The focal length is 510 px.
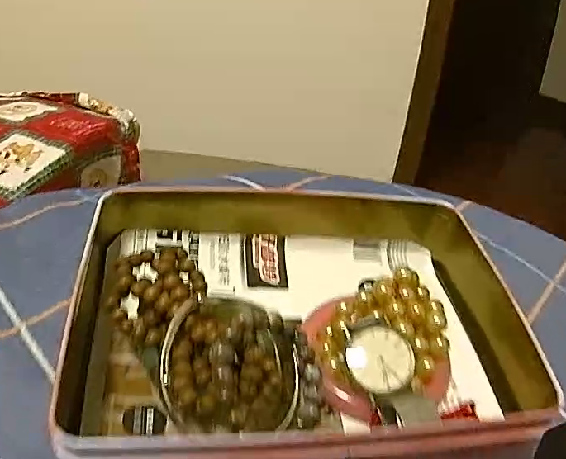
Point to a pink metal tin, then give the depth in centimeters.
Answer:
(83, 343), 19.1 centimeters

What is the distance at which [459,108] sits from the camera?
2544 mm

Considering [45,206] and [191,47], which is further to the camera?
[191,47]

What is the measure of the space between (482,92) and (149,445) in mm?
3009

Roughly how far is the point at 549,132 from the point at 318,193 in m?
2.81

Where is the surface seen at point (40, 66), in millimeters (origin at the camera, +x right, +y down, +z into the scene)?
(-672, -507, 1312)

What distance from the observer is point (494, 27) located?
2528 millimetres

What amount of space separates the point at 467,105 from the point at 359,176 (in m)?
1.51

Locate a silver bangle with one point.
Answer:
(168, 350)

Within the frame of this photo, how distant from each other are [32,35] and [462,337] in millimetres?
1420

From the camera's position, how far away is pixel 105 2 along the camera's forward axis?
1213mm

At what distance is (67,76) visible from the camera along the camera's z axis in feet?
4.37

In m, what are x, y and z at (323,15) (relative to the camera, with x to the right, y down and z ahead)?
(0.113, -0.550, 1.216)

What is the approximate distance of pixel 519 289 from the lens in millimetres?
299

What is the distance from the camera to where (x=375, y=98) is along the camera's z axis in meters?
1.33

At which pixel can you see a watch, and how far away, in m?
[376, 357], 0.211 m

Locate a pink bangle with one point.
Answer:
(316, 323)

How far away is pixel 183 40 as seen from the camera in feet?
4.17

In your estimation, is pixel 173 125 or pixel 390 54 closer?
pixel 390 54

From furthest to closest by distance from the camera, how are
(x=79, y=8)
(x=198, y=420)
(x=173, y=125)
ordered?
1. (x=173, y=125)
2. (x=79, y=8)
3. (x=198, y=420)

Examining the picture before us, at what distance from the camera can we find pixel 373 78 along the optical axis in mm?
1303
